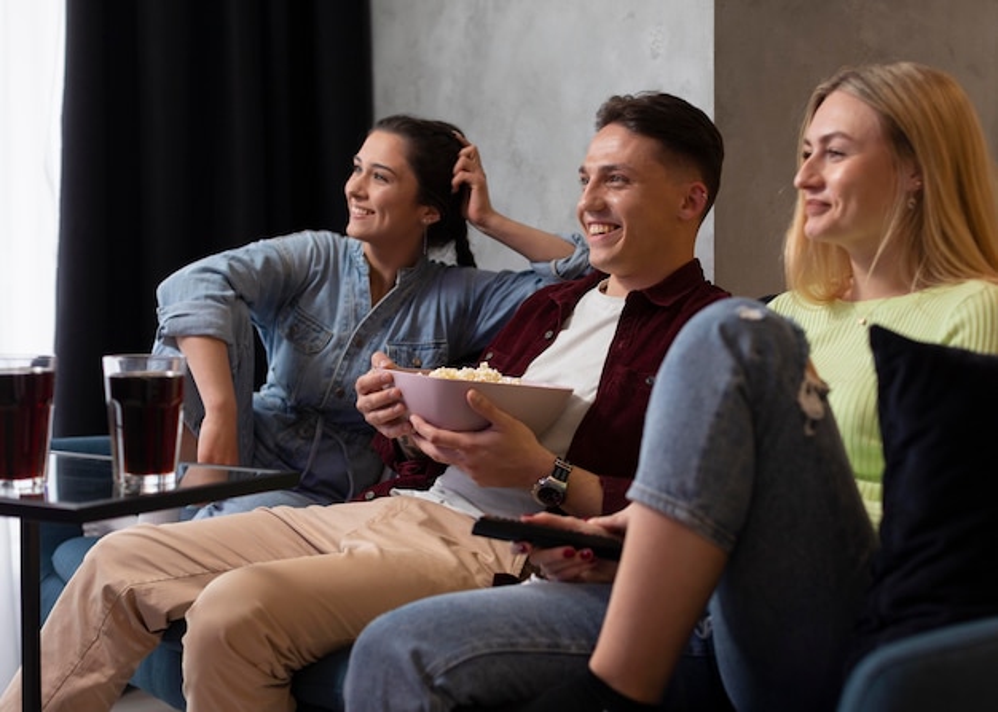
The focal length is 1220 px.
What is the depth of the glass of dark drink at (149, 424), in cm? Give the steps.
Opposite edges: (144, 354), (144, 493)
Physical size ≈ 17.2 cm
Apparent size = 493 − 354 = 139 px
Depth = focal length × physical size / apparent size = 1220 × 17.2 / 139 = 151.0 cm
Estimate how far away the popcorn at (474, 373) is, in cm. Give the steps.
Opposite edges: (428, 374), (519, 378)
Physical size ≈ 13.6 cm
Apparent size = √((519 − 428)² + (378 − 374)²) = 91 px
Depth = focal length × physical size / apparent size = 1220 × 13.6 / 91 = 182.3 cm
